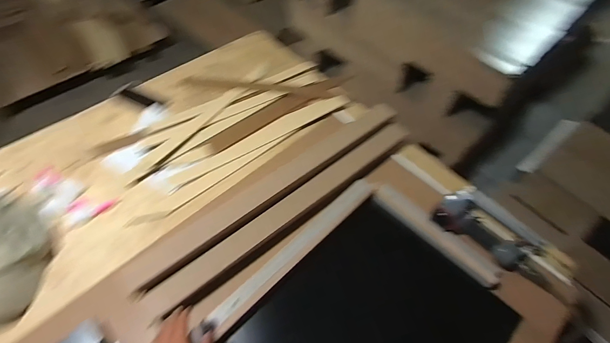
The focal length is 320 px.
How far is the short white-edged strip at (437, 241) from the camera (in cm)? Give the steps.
Endpoints: (376, 188), (498, 283)
Actual size ≈ 36.6 cm
Size in the image = √((498 − 376)² + (283 − 188)²) = 155 px
Depth = focal length × actual size ÷ size in the image = 320 × 36.6 ÷ 155 = 75.6 cm
